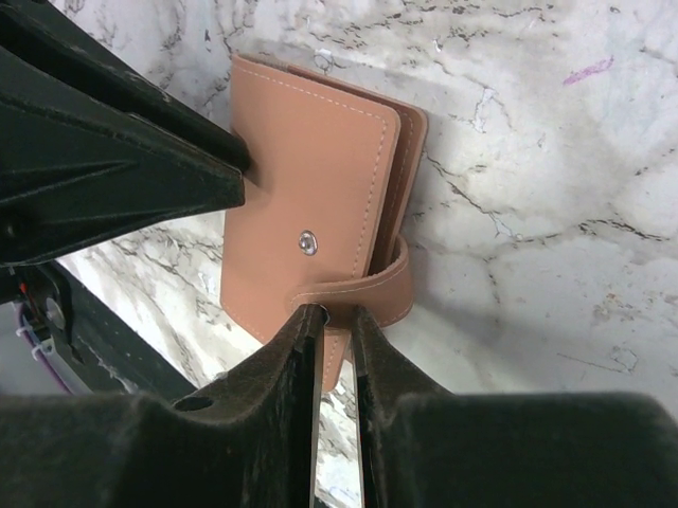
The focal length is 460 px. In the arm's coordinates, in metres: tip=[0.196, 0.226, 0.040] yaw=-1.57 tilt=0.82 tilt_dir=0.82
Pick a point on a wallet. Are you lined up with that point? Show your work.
Wallet: at (314, 249)
Spot straight below the gripper: (337, 314)
Offset right in the picture ≈ -0.016 m
Offset up in the picture ≈ 0.017 m
Picture right, in the arm's axes = (cos(yaw), sin(yaw)) = (cos(-1.57), sin(-1.57)) = (0.001, -1.000)
Picture up, in the arm's axes = (-sin(yaw), cos(yaw)) = (1.000, 0.001)
Move = offset right × picture right + offset up × picture up = -0.016 × (0.001, -1.000) + 0.017 × (1.000, 0.001) = (0.017, 0.016) m
Target = tip + move = (0.196, 0.226) + (0.017, 0.016) = (0.213, 0.242) m
Distance to move = √(0.017² + 0.016²) = 0.023 m
Lined up (within 0.02 m)? 0.023 ≥ 0.02, so no
